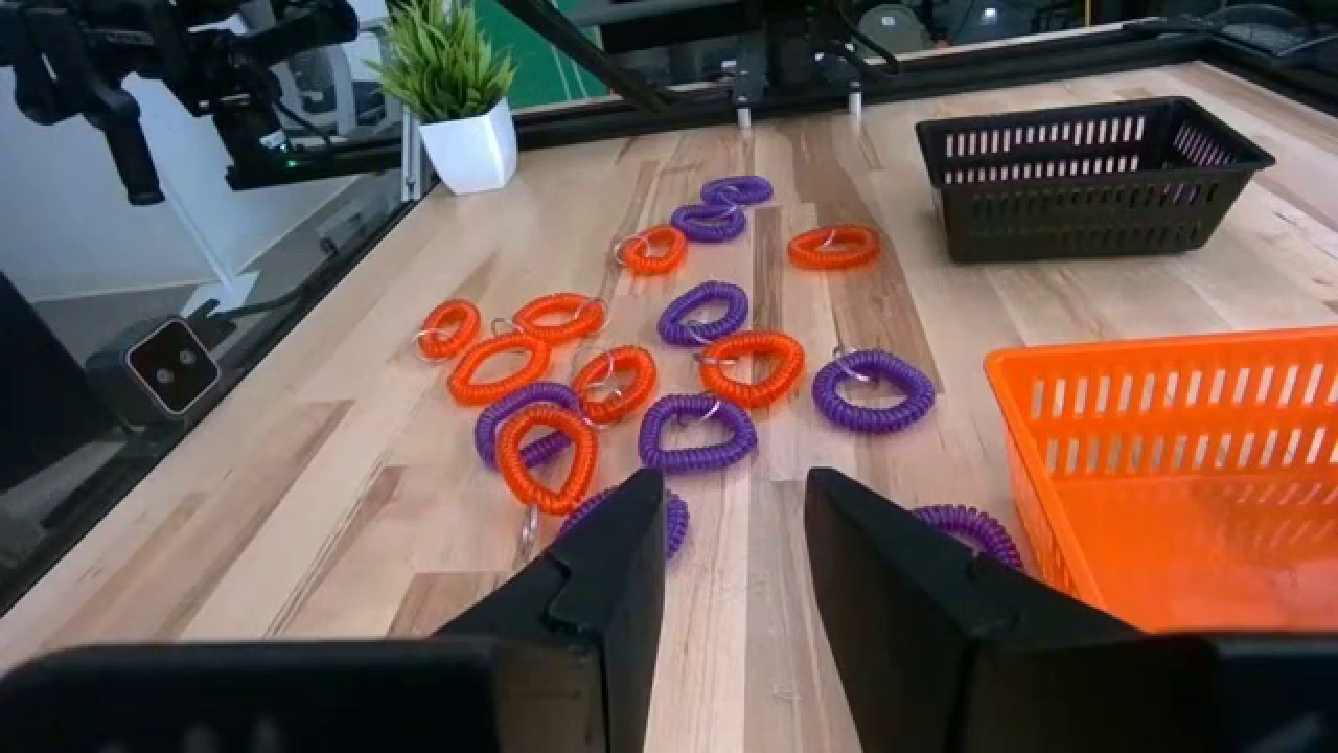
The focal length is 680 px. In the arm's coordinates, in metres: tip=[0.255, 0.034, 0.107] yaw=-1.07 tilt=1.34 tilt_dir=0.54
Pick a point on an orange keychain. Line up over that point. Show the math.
Orange keychain: pixel (749, 344)
Spot straight below the gripper: below the image
Offset right in the image ≈ 0.007 m
Offset up in the image ≈ 0.221 m
Image right, in the arm's axes = (cos(yaw), sin(yaw)) = (cos(-1.07), sin(-1.07)) = (0.480, -0.877)
Image up, in the arm's axes = (-sin(yaw), cos(yaw)) = (0.877, 0.480)
Move = offset right * image right + offset up * image up = 0.007 * (0.480, -0.877) + 0.221 * (0.877, 0.480) = (0.197, 0.100) m
Target = tip + move = (0.255, 0.034) + (0.197, 0.100) = (0.452, 0.134) m
Distance to move = sqrt(0.197^2 + 0.100^2) = 0.221 m
Lined up before moving (within 0.02 m)? 0.221 >= 0.02, so no
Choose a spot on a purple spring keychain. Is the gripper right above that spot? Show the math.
Purple spring keychain: pixel (862, 364)
Spot straight below the gripper: below the image
Offset right in the image ≈ 0.059 m
Offset up in the image ≈ 0.192 m
Image right, in the arm's axes = (cos(yaw), sin(yaw)) = (cos(-1.07), sin(-1.07)) = (0.480, -0.877)
Image up, in the arm's axes = (-sin(yaw), cos(yaw)) = (0.877, 0.480)
Move = offset right * image right + offset up * image up = 0.059 * (0.480, -0.877) + 0.192 * (0.877, 0.480) = (0.197, 0.040) m
Target = tip + move = (0.255, 0.034) + (0.197, 0.040) = (0.452, 0.074) m
Distance to move = sqrt(0.197^2 + 0.040^2) = 0.201 m
Lined up (within 0.02 m)? 0.201 >= 0.02, so no
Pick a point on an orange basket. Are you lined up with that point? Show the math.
Orange basket: pixel (1173, 459)
Spot straight below the gripper: below the image
Offset right in the image ≈ 0.152 m
Offset up in the image ≈ 0.105 m
Image right, in the arm's axes = (cos(yaw), sin(yaw)) = (cos(-1.07), sin(-1.07)) = (0.480, -0.877)
Image up, in the arm's axes = (-sin(yaw), cos(yaw)) = (0.877, 0.480)
Move = offset right * image right + offset up * image up = 0.152 * (0.480, -0.877) + 0.105 * (0.877, 0.480) = (0.165, -0.083) m
Target = tip + move = (0.255, 0.034) + (0.165, -0.083) = (0.420, -0.049) m
Distance to move = sqrt(0.165^2 + (-0.083)^2) = 0.185 m
Lined up (within 0.02 m)? 0.185 >= 0.02, so no
